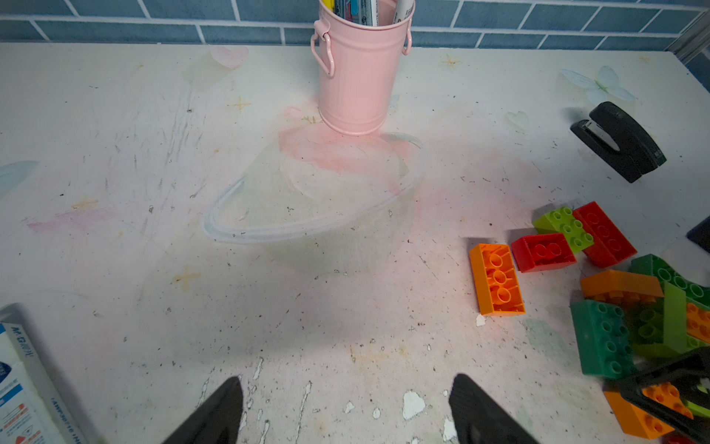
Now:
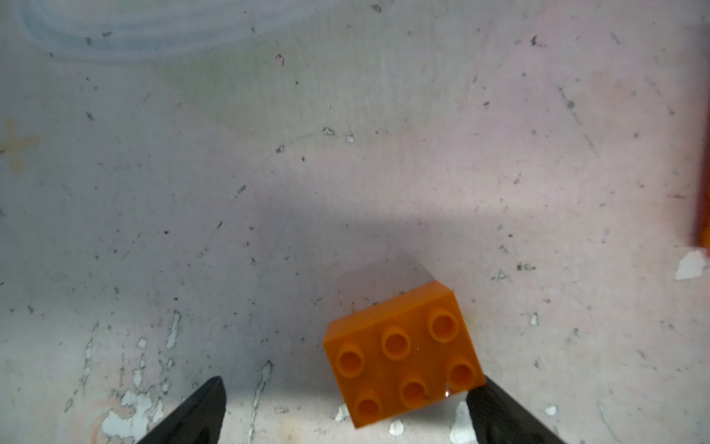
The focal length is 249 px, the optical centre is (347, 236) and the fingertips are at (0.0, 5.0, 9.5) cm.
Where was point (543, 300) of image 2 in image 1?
[431, 338]
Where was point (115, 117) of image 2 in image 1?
[241, 265]
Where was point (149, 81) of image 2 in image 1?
[260, 251]
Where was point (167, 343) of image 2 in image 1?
[254, 376]
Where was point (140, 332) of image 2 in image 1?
[238, 371]
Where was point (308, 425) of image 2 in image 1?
[330, 418]
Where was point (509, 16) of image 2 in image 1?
[399, 233]
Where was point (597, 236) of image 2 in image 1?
[445, 310]
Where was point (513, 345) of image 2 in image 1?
[423, 360]
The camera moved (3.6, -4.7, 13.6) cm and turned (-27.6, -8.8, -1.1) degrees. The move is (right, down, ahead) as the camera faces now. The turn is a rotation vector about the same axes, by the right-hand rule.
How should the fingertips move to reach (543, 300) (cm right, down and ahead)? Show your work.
In image 1: (431, 338)
Lens distortion: small, but non-square pixels can throw off triangulation
Depth by eye: about 9.8 cm
Right of the camera: about 7.8 cm
Down from the camera: about 2.3 cm
From the fingertips = (right, down, depth) - fingertips = (7.8, 2.3, 9.8) - (0.0, 5.0, 9.5) = (7.8, -2.7, 0.3) cm
Between the fingers? no
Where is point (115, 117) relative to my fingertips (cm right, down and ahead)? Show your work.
In image 1: (241, 265)
Lens distortion: small
Without the rotation = (241, 265) rotated by (27.6, 8.8, 1.1) degrees = (280, 140)
Shift in x = 280 - 115 = 165 px
Pixels from centre = 280 - 347 = -67 px
Depth = (focal length * move right - pixels from centre * move ahead) / shift = (249 * 3.6 - (-67) * 13.6) / 165 = (896.4 - (-911.2)) / 165 = 1807.6 / 165 = 11.0 cm
Right of the camera: about -10.2 cm
Down from the camera: about -5.0 cm
From the fingertips = (right, down, depth) - fingertips = (-10.2, -5.0, 11.0) - (0.0, 5.0, 9.5) = (-10.2, -10.0, 1.5) cm
Between the fingers? no
